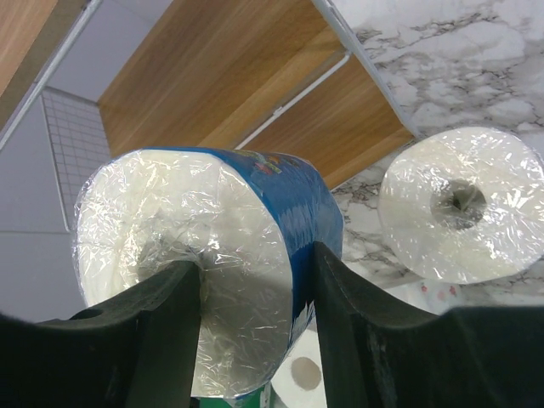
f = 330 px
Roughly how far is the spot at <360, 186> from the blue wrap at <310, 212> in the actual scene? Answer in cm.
35.7 centimetres
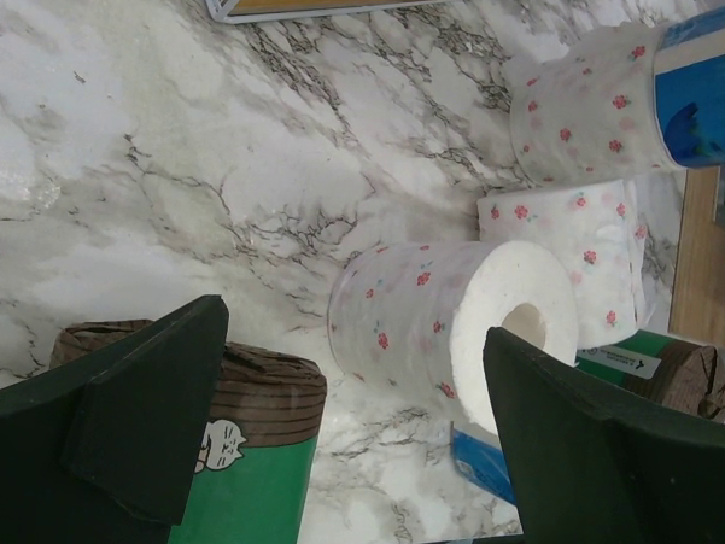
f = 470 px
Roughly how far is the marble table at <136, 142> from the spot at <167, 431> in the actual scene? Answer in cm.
18.7 centimetres
